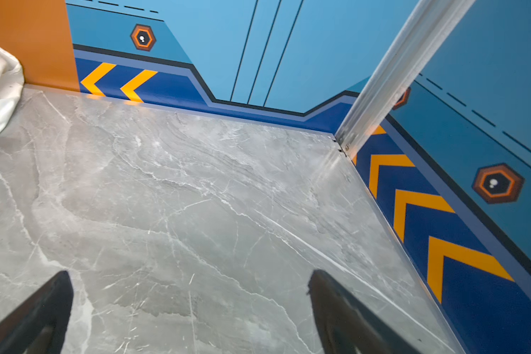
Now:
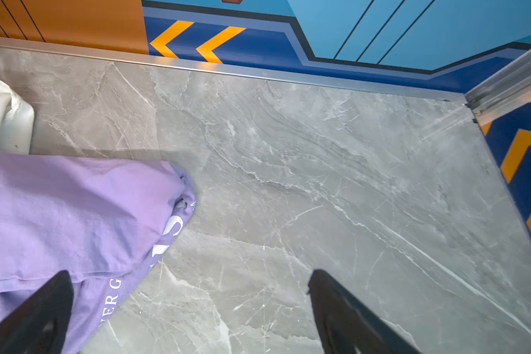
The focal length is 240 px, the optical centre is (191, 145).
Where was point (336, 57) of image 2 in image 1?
[231, 99]
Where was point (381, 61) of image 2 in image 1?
[265, 104]
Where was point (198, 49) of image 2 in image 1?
[122, 89]
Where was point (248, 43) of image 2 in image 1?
[162, 85]
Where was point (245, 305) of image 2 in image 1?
[118, 284]
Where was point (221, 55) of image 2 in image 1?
[142, 95]
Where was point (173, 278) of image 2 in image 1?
[44, 259]
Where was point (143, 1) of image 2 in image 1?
[74, 45]
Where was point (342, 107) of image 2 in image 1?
[236, 133]
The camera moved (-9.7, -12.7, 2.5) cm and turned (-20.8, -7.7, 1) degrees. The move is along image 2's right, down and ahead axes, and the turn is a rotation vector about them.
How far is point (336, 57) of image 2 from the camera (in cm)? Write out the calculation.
In image 1: (231, 99)
Lens distortion: small
Corrected for the turn = (231, 99) rotated by (20.8, 7.7, -1) degrees = (273, -8)
Shift in y = -8 − 57 = -65 px
Pixels from centre = -8 − 145 = -153 px
Depth = (focal length × move down − pixels from centre × move ahead) / shift = (240 × (-12.7) − (-153) × 2.5) / (-65) = (-3048 − (-382.5)) / (-65) = -2665.5 / (-65) = 41.0 cm
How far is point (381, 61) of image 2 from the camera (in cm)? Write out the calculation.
In image 1: (265, 104)
Lens distortion: small
Corrected for the turn = (265, 104) rotated by (20.8, 7.7, -1) degrees = (315, -4)
Shift in x = 315 − 381 = -66 px
Pixels from centre = 315 − 191 = 124 px
Depth = (focal length × move right − pixels from centre × move ahead) / shift = (240 × (-9.7) − 124 × 2.5) / (-66) = (-2328 − 310) / (-66) = -2638 / (-66) = 40.0 cm
